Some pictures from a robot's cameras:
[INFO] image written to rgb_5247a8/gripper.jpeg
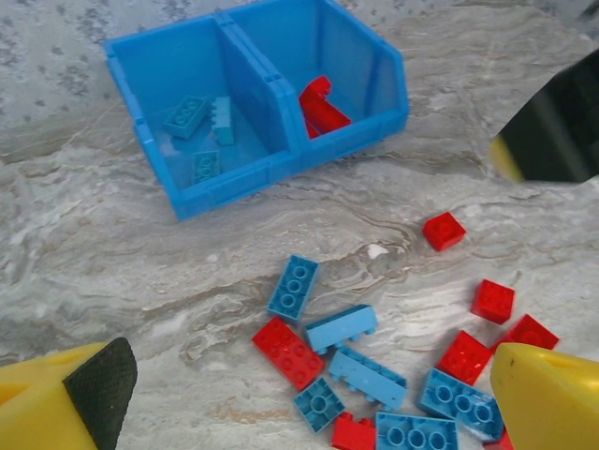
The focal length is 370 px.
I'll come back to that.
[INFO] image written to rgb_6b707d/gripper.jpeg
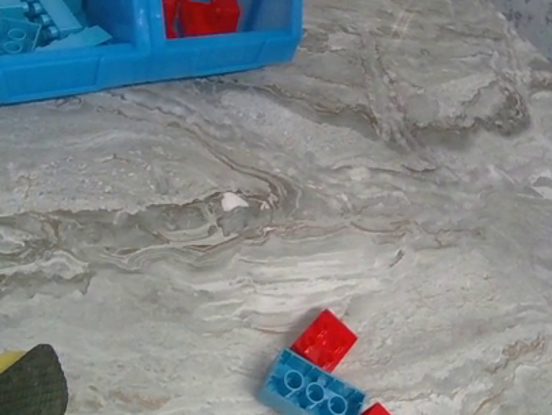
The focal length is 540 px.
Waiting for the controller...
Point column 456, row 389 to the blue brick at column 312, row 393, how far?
4.9 inches
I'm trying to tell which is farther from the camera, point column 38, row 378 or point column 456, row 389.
Point column 456, row 389
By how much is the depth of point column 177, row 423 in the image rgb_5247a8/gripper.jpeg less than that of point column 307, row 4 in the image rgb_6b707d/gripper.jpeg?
13.3 inches
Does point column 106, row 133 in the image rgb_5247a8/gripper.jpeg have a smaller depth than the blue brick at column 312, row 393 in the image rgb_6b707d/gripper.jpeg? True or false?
False
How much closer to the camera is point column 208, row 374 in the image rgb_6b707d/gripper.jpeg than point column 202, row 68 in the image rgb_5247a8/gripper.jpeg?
6.4 inches
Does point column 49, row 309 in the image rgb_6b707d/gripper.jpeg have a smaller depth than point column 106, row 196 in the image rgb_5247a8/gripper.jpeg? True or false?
True
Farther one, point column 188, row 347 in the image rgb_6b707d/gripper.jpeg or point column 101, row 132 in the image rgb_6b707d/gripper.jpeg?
Point column 101, row 132 in the image rgb_6b707d/gripper.jpeg
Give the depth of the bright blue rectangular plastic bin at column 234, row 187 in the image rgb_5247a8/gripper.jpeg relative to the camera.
15.8 inches
